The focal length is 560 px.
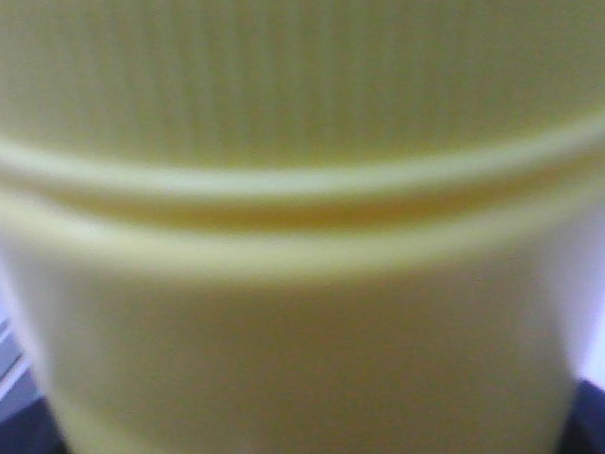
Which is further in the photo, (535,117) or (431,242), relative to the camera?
(535,117)

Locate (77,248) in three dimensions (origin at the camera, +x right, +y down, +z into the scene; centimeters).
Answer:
(-3.9, 0.4, 9.7)

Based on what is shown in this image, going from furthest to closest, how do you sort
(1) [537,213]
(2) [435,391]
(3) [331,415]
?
(1) [537,213] > (2) [435,391] > (3) [331,415]

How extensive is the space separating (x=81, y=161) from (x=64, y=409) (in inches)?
1.26

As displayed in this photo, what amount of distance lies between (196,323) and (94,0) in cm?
6.2

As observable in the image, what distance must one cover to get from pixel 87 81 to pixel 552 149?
99 millimetres

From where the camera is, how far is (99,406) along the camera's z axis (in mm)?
69

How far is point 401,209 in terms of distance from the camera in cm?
6.8

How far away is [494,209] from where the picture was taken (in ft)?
0.298

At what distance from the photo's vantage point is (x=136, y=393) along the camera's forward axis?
7.3cm

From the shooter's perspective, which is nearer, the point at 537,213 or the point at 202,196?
the point at 202,196

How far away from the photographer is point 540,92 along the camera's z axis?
0.322ft

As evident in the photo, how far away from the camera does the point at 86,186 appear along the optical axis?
0.273ft

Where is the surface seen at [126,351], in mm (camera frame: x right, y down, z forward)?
(-20, 14, 66)

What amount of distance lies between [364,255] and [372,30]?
0.079ft

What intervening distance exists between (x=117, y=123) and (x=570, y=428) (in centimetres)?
6.3

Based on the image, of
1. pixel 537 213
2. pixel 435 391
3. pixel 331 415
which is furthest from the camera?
pixel 537 213

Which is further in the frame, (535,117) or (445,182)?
(535,117)

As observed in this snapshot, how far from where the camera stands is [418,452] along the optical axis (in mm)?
62

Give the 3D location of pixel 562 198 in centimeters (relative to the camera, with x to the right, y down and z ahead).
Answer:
(7.8, -0.9, 17.1)

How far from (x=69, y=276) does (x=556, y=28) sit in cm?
10.8

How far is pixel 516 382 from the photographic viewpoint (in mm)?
80

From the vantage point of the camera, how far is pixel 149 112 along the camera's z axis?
2.52 inches
